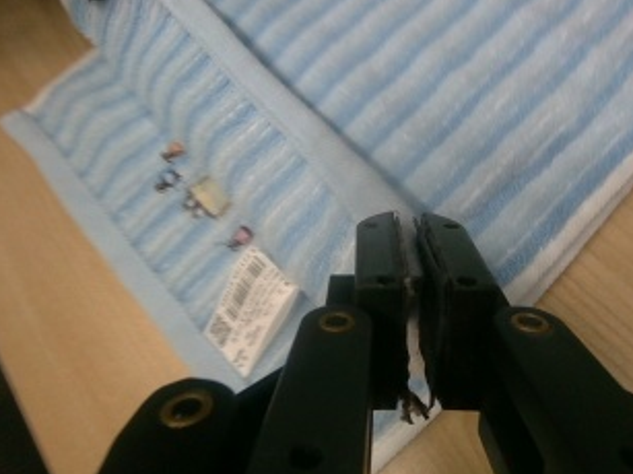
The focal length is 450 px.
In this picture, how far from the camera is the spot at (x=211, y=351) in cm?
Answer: 18.2 centimetres
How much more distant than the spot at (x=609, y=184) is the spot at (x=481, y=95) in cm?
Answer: 3.0 centimetres
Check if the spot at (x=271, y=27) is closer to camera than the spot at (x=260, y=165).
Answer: No
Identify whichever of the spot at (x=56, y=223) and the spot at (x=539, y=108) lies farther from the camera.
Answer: The spot at (x=56, y=223)
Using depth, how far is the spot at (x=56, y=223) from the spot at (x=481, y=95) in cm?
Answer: 20.9 centimetres
